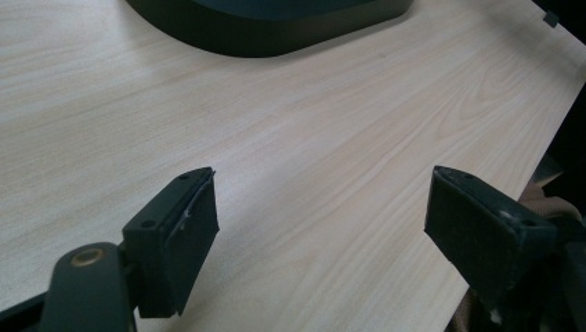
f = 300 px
(1) Is pixel (25,281) or is pixel (147,260) the farther one from the camera?
Solution: pixel (25,281)
(2) At what distance from the camera does pixel (552,137) appear in metres?
Solution: around 0.276 meters
(3) How far away does pixel (343,20) sit from the point where this was shot in metres?
Solution: around 0.221 meters
(4) Which is farther out, pixel (203,33) or pixel (31,130)?
Solution: pixel (203,33)
(5) Please report the distance between the lens and pixel (400,311). In metres, please.
Solution: around 0.146 meters
